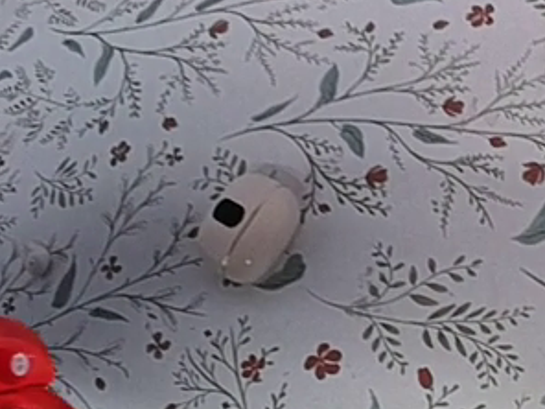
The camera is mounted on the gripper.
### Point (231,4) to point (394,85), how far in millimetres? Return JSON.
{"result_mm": 144}

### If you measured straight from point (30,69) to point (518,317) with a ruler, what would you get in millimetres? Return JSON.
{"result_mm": 421}

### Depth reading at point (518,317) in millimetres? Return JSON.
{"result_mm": 250}

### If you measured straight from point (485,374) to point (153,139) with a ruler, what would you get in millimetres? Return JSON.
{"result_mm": 243}

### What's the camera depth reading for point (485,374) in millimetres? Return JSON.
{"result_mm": 246}

